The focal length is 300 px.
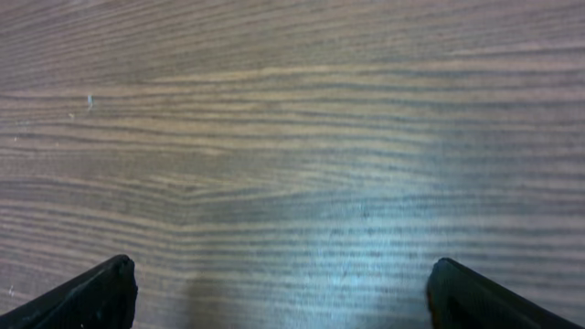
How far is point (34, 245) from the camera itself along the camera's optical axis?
154mm

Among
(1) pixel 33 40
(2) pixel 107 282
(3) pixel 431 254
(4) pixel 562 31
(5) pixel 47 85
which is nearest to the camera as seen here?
(2) pixel 107 282

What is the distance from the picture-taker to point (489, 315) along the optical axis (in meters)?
0.070

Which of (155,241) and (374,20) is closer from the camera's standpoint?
(155,241)

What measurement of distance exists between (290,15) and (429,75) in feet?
0.307

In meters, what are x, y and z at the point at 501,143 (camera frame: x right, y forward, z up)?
(0.084, 0.116, 0.008)

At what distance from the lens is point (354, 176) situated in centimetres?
12.6

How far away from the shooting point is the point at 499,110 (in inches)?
4.82

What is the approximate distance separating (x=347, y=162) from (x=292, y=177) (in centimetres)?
2.5

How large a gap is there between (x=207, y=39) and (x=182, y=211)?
117 mm

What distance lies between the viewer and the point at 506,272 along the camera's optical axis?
0.098 meters

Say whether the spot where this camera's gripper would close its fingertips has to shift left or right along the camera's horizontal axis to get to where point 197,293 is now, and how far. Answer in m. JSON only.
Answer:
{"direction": "left", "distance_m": 0.038}

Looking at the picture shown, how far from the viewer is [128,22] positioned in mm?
229

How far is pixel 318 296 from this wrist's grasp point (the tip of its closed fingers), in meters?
0.023

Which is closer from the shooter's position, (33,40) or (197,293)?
(197,293)

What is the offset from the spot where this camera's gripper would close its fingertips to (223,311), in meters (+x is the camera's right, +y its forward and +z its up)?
(-0.026, 0.021, -0.023)

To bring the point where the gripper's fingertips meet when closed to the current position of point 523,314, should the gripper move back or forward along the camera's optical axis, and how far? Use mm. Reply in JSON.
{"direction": "back", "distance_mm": 34}

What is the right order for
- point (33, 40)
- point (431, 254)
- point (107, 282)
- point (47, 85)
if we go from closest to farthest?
point (107, 282)
point (431, 254)
point (47, 85)
point (33, 40)

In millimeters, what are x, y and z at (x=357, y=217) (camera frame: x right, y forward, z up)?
(27, 118, -22)

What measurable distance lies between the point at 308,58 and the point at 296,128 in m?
0.046

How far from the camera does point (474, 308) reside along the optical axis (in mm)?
75

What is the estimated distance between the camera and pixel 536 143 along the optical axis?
0.371 feet

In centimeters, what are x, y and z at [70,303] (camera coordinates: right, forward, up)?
(-4.9, 6.6, -3.2)

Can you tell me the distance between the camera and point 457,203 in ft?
0.364

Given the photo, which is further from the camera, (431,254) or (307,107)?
(307,107)

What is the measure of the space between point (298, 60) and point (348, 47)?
0.028 metres

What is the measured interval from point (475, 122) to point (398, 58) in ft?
0.161
